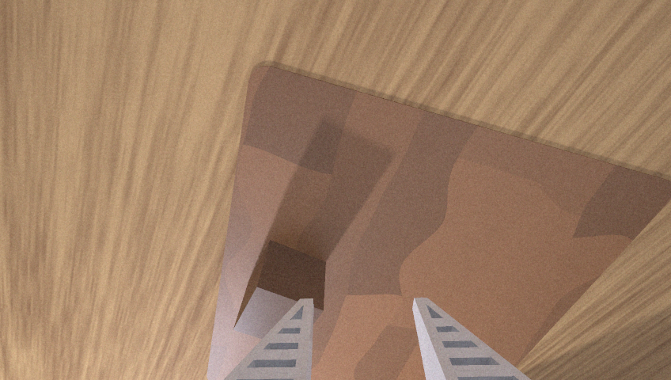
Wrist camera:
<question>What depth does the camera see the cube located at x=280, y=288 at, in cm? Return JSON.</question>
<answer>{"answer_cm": 16.7}</answer>
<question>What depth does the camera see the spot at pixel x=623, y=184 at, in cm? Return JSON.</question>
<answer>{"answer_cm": 17.2}</answer>
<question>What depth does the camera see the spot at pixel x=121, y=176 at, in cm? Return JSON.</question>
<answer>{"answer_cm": 17.3}</answer>
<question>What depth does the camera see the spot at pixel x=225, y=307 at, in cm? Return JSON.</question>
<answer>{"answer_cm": 22.2}</answer>
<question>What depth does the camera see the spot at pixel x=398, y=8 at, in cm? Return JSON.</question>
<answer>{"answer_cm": 13.4}</answer>
